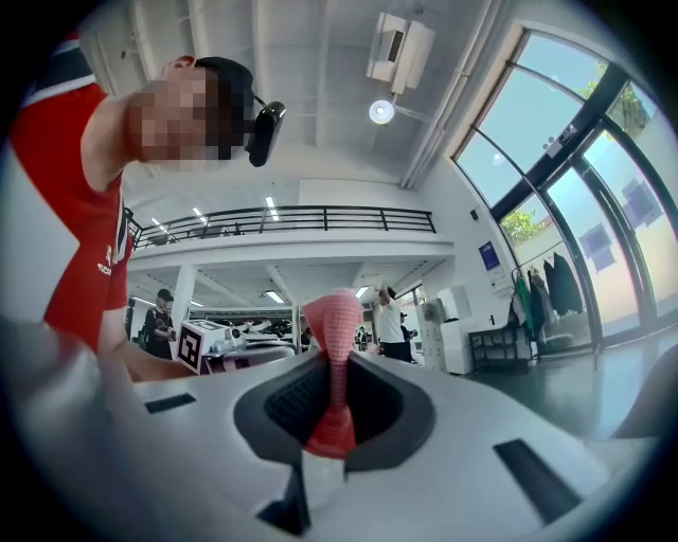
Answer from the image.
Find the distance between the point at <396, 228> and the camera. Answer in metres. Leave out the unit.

3.44

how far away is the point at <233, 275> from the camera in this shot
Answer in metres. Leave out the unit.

3.40

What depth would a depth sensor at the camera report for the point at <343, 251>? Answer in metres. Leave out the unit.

2.70

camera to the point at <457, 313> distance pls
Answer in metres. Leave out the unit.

2.69

